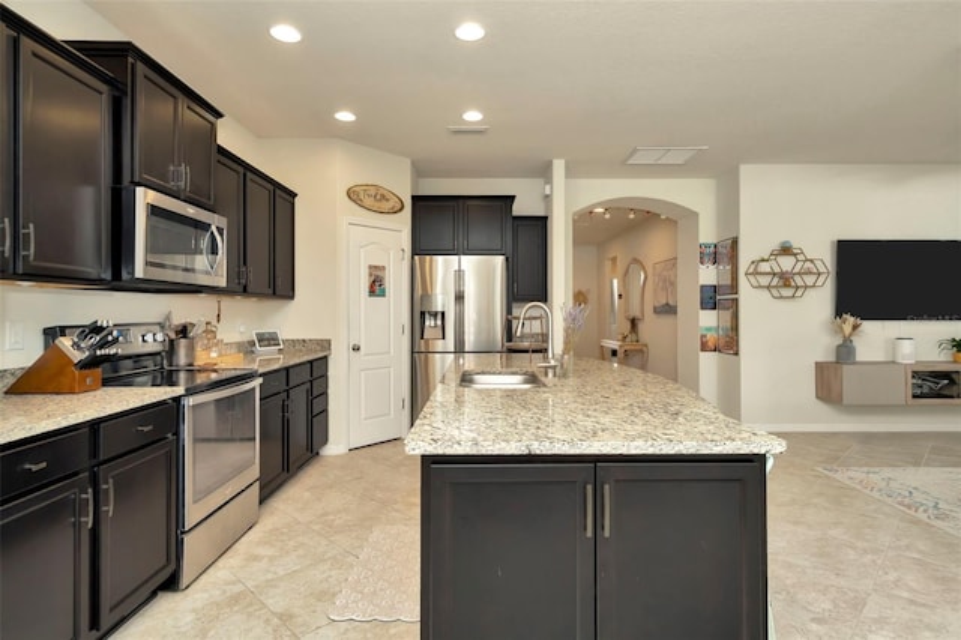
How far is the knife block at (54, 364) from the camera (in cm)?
198.7
